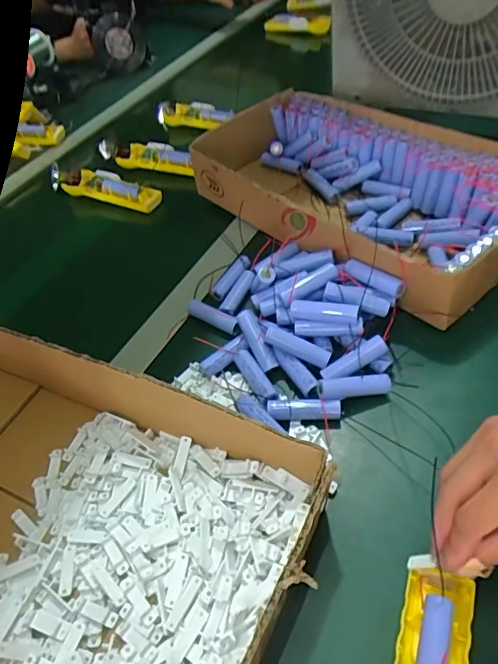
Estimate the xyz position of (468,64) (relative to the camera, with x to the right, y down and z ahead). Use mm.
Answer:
(278, -339, 637)

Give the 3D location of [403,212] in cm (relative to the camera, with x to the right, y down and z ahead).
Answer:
(19.5, -15.2, 63.7)

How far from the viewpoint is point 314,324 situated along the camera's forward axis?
0.488m

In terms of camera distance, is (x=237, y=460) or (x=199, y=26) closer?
(x=237, y=460)

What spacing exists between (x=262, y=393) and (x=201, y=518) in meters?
0.127

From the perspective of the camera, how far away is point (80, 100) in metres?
1.091

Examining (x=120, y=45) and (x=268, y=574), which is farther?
(x=120, y=45)

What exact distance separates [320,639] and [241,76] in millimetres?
1476

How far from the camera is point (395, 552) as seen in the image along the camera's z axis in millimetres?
376

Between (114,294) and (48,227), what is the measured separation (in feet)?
0.551

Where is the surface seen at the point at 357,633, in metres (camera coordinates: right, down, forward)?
(0.074, 0.206, 0.345)

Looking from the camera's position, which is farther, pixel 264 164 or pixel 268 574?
pixel 264 164

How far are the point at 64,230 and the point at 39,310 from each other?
0.140 metres

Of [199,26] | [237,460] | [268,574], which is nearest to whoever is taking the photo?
[268,574]

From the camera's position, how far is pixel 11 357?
49.9 centimetres

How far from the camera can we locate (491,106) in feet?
2.244

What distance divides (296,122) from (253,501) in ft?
1.819

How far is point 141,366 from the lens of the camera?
0.624 meters

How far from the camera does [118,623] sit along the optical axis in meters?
0.348

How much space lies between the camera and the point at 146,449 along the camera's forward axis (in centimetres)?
43.7

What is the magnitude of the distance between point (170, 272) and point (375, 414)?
17.13 inches

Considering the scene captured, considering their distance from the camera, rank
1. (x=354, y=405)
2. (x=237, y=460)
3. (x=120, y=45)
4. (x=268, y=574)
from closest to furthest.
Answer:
(x=268, y=574) < (x=237, y=460) < (x=354, y=405) < (x=120, y=45)

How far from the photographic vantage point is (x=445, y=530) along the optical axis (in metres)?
0.319
